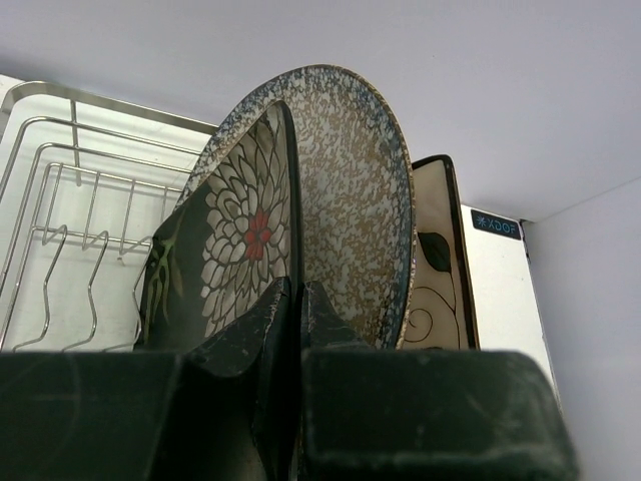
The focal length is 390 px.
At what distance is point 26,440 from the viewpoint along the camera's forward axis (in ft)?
0.098

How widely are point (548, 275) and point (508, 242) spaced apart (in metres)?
0.096

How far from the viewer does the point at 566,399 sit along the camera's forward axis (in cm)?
59.1

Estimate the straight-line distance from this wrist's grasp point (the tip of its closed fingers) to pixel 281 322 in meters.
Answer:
0.048

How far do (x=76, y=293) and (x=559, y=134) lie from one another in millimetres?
552

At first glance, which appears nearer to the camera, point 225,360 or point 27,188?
point 225,360

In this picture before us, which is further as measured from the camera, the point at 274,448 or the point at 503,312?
the point at 503,312

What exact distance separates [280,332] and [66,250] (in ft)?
1.079

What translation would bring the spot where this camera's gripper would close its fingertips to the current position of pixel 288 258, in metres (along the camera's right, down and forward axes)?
(-0.004, -0.011, 0.009)

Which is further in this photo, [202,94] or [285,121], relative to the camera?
[202,94]

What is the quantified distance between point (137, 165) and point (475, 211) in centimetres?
49.2

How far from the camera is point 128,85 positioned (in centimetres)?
40.7

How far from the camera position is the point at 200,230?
9.36 inches

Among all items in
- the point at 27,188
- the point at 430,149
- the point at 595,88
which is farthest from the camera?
the point at 430,149

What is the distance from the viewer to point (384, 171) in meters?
0.191

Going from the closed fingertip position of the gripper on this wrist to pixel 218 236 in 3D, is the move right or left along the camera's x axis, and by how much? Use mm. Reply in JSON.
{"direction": "left", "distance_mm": 47}

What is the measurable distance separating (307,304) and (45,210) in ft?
1.120

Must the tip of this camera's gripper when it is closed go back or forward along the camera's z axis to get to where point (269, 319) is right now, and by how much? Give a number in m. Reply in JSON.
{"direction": "back", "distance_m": 0.049}

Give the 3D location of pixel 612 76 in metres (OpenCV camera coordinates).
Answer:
(0.298, -0.166, 0.387)

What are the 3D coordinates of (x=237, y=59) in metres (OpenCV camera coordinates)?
(-0.073, -0.178, 0.378)

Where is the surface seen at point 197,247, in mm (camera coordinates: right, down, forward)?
(-70, 2, 238)

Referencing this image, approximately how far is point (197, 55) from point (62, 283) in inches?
9.52

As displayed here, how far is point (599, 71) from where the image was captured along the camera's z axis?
1.251 ft

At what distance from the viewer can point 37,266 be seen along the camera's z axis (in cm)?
33.5

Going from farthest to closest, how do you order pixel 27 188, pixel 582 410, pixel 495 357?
pixel 582 410, pixel 27 188, pixel 495 357

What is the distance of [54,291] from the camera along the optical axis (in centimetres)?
33.5

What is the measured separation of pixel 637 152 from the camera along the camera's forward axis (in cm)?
50.1
